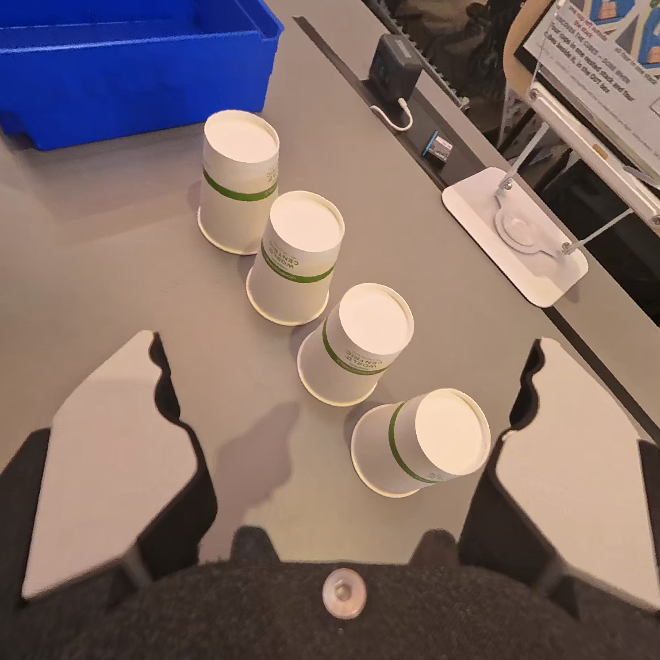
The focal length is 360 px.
How far away from the viewer does the surface at (409, 57) sit? Answer in a sentence.
From the look of it, the surface at (409, 57) is 54.8 centimeters from the camera.
is the surface at (313, 326) closer than 20 centimeters to the camera
(Y/N)
N.
The surface at (599, 431) or the surface at (328, 272), farther from camera? Answer in a sentence.
Comparing the surface at (328, 272) and the surface at (599, 431), the more distant object is the surface at (328, 272).
I'm wondering how far the surface at (409, 57) is from the surface at (619, 413). Answer in a sentence.
The segment joining the surface at (619, 413) and the surface at (409, 57) has a length of 63.4 centimeters.
Does the surface at (504, 477) or the surface at (552, 222) sit farther from the camera? Answer in a sentence.
Of the two, the surface at (504, 477) and the surface at (552, 222), the farther is the surface at (552, 222).
Range to the surface at (619, 413)? Answer in a sentence.
From the viewpoint of this photo, the surface at (619, 413) is 8.2 centimeters away.
Measure the straight-line distance from the surface at (552, 222) to the surface at (328, 272). Answer in a sentence.
The actual distance between the surface at (552, 222) and the surface at (328, 272) is close to 44.6 centimeters.
Not the pixel distance, the real one: how far is the surface at (504, 477) from the surface at (313, 326)? Answer in a sentence.
Taking depth into account, the surface at (504, 477) and the surface at (313, 326) are 32.5 centimeters apart.
